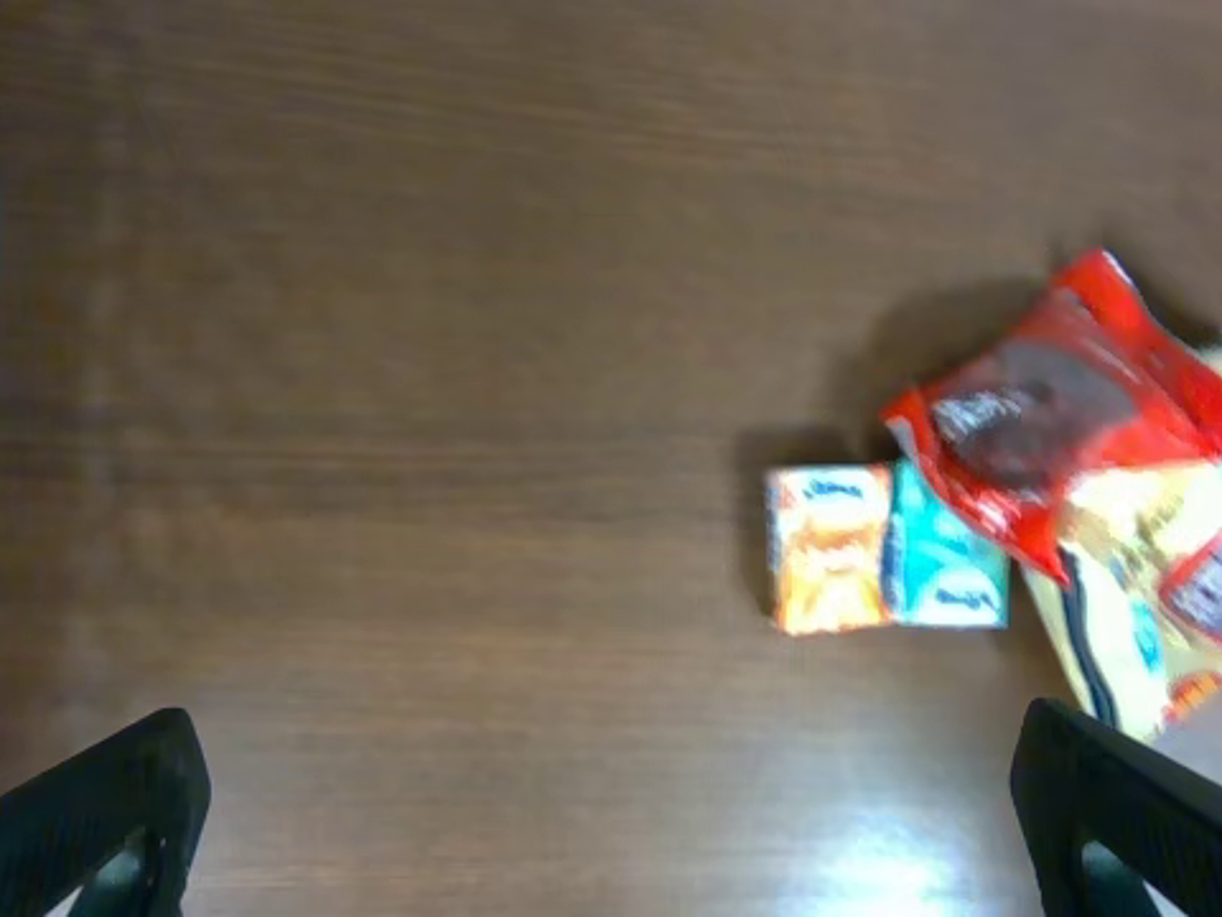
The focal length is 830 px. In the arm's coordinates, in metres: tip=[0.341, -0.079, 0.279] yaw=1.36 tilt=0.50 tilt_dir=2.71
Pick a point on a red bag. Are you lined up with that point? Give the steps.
Red bag: at (1090, 396)
Going straight down, the gripper lands at: (537, 550)
Error right in the picture ~ 0.236 m
Error up in the picture ~ 0.072 m
Picture right, in the arm's axes = (cos(yaw), sin(yaw)) = (cos(1.36), sin(1.36)) = (0.209, 0.978)
Picture up, in the arm's axes = (-sin(yaw), cos(yaw)) = (-0.978, 0.209)
Move = error right * picture right + error up * picture up = 0.236 * (0.209, 0.978) + 0.072 * (-0.978, 0.209) = (-0.021, 0.246) m
New position = tip + move = (0.341, -0.079) + (-0.021, 0.246) = (0.320, 0.167) m
Length of the move = sqrt((-0.021)**2 + 0.246**2) = 0.247 m
Lined up (within 0.02 m)? 0.247 >= 0.02, so no
